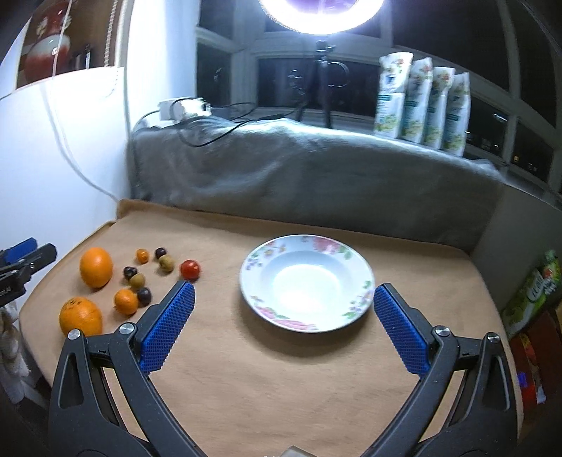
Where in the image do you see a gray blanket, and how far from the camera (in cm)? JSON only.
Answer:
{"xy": [316, 176], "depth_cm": 34.7}

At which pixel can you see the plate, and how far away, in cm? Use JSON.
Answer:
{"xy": [253, 278], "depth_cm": 28.6}

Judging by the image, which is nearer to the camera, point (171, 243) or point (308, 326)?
point (308, 326)

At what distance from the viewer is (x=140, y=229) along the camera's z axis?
1.329 feet

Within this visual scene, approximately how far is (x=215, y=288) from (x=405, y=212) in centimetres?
34.2

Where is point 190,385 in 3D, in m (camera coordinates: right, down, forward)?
(-0.097, 0.172, 0.165)

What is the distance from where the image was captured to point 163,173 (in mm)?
439

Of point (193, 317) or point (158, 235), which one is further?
point (158, 235)

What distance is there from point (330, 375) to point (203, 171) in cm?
39.0

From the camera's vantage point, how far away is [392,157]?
1.012 feet

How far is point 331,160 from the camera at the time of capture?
1.090ft

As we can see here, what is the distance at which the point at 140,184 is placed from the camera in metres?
0.460

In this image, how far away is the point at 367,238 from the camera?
37.6 cm

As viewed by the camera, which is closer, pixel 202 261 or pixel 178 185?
pixel 202 261

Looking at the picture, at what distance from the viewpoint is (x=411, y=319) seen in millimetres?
72

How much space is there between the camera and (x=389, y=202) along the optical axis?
34.5 centimetres

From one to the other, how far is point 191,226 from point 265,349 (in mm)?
297

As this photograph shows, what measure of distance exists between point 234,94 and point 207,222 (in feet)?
2.791

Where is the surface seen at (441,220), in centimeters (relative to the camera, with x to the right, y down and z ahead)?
(30.2, -0.3, 33.1)
